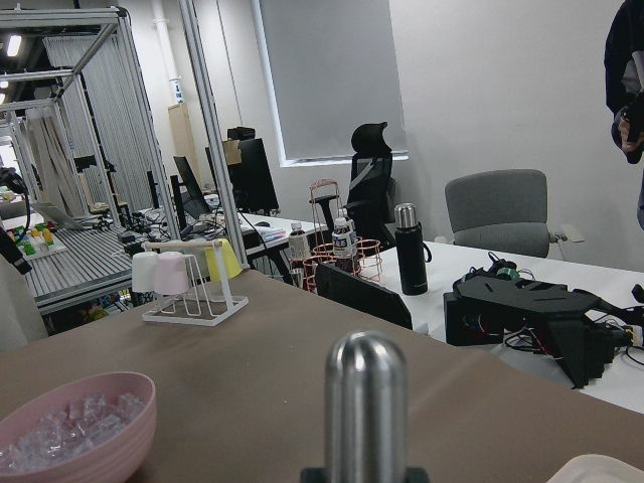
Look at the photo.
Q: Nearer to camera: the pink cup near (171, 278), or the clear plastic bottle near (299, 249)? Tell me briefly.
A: The pink cup, by the look of it.
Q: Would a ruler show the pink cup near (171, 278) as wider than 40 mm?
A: yes
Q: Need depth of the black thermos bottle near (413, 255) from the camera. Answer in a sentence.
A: The black thermos bottle near (413, 255) sits about 1235 mm away.
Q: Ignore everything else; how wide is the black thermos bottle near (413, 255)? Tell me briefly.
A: Maybe 81 mm.
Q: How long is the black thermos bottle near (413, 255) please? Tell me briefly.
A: around 251 mm
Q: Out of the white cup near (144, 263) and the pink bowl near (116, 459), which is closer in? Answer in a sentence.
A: The pink bowl is closer.
